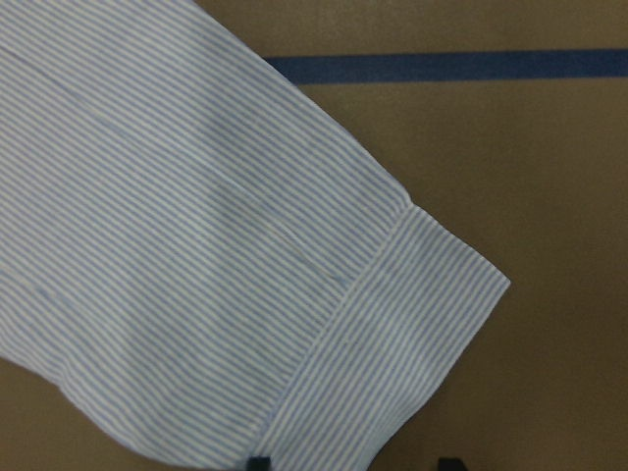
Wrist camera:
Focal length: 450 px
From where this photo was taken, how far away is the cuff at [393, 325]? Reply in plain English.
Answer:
Relative to the camera, the cuff at [393, 325] sits at a depth of 0.157m.
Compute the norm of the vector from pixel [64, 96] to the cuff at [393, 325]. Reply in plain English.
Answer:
The straight-line distance between pixel [64, 96] and the cuff at [393, 325] is 0.145m.
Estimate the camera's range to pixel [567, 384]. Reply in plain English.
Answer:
Along the camera's viewing axis, pixel [567, 384] is 0.155m out.
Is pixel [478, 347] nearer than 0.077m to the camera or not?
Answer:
No.
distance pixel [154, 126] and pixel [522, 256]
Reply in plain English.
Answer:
Pixel [522, 256] lies at a distance from pixel [154, 126] of about 0.138m.
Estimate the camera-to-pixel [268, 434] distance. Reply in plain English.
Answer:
From the lens, pixel [268, 434] is about 0.156m away.
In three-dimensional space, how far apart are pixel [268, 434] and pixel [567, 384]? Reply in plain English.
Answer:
The segment joining pixel [268, 434] and pixel [567, 384] has a length of 0.104m.
